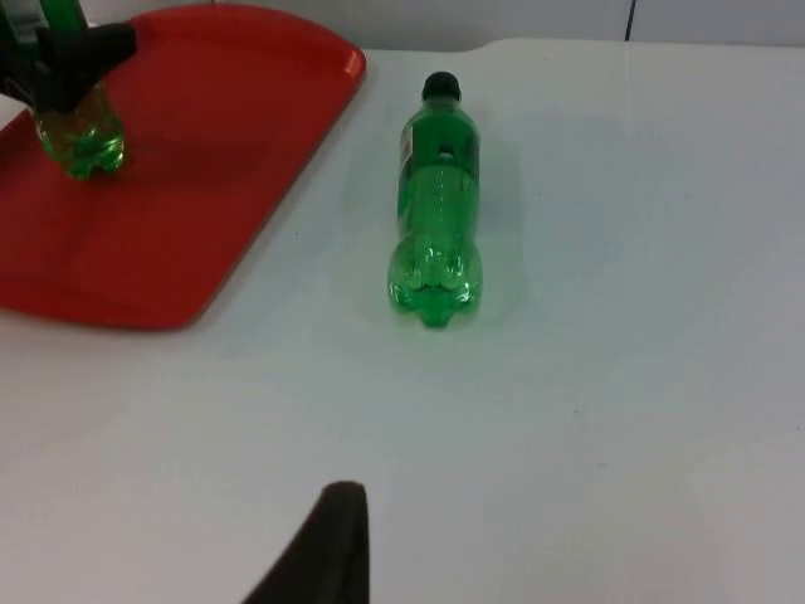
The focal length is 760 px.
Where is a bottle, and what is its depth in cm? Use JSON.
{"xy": [434, 271], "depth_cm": 47.5}
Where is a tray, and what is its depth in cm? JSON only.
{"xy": [230, 93], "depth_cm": 69.0}
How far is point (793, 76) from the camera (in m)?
0.671
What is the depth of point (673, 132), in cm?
62.8
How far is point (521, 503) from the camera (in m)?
0.421
